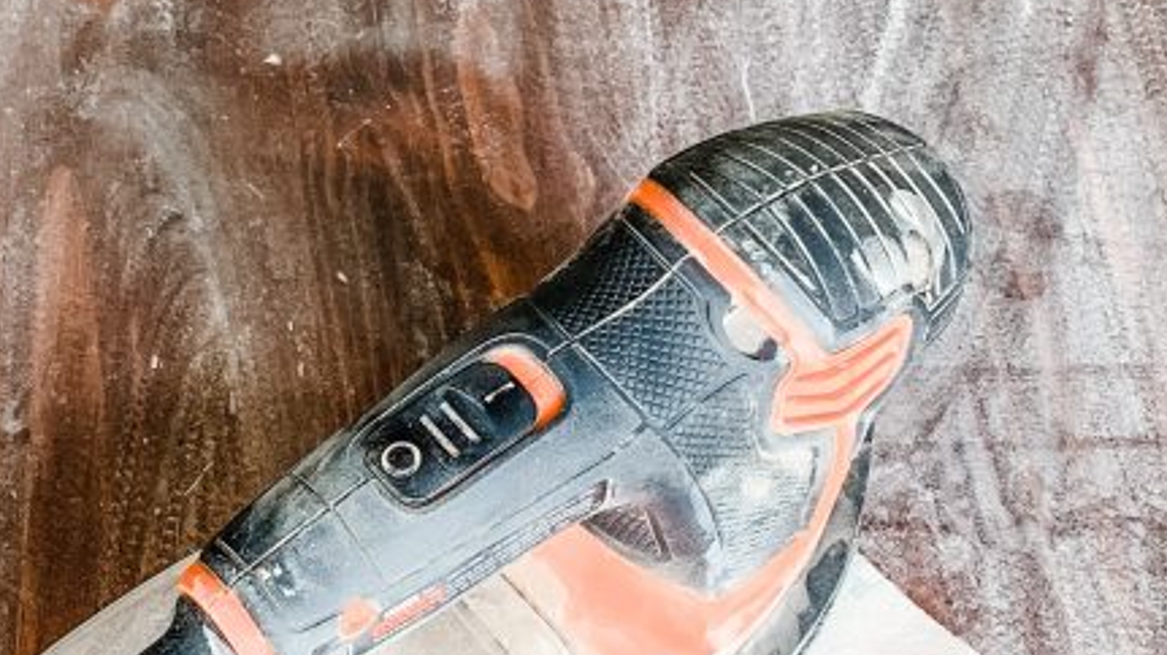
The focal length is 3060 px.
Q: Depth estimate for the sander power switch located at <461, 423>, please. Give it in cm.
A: about 88.1 centimeters
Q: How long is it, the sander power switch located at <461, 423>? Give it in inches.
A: about 2.3 inches
